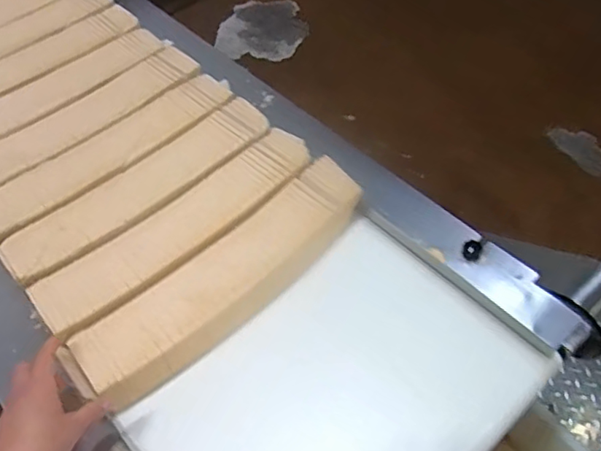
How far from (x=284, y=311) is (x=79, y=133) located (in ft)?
1.282

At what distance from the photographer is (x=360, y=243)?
2.374 ft

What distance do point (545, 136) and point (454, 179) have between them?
1.151 feet

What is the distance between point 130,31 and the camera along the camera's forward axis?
93.9 cm

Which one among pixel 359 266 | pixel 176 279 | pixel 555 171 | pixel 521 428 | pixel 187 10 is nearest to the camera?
pixel 176 279

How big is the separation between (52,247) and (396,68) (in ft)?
6.027

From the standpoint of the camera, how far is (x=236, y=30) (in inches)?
96.31

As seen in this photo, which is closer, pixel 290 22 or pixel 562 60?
pixel 562 60

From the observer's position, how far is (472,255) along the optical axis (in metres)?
0.707

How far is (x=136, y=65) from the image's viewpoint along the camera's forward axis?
2.897 feet

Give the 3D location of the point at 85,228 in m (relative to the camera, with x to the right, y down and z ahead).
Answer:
(-0.264, 0.004, 0.680)

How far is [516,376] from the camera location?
24.62 inches

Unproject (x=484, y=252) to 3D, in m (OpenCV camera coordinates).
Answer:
(0.229, 0.034, 0.710)

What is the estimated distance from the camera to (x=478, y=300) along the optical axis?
0.685 meters

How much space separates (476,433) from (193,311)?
0.328 meters

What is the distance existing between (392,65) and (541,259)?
5.432ft

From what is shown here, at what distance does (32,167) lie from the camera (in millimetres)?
740

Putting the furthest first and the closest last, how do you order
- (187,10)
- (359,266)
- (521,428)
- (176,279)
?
1. (187,10)
2. (521,428)
3. (359,266)
4. (176,279)

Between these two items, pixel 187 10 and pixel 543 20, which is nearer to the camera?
pixel 543 20

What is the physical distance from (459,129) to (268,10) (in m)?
1.004

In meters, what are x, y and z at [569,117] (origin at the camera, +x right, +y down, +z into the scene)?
(1.037, -0.416, 2.215)

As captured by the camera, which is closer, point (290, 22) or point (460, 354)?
point (460, 354)

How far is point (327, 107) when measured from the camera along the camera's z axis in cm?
216.7
